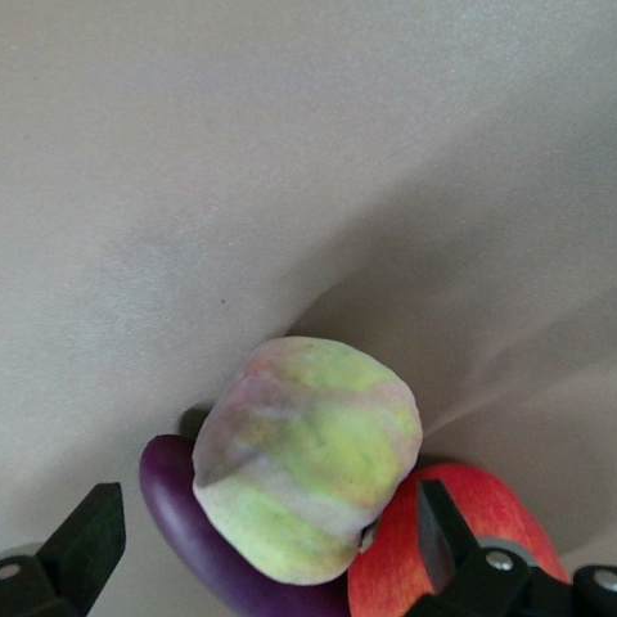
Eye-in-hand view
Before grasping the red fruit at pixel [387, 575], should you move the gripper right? Yes
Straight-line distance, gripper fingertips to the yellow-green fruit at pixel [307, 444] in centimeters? 3.0 centimeters
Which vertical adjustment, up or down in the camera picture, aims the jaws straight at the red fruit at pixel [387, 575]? Down
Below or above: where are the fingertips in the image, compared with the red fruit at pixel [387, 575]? Above
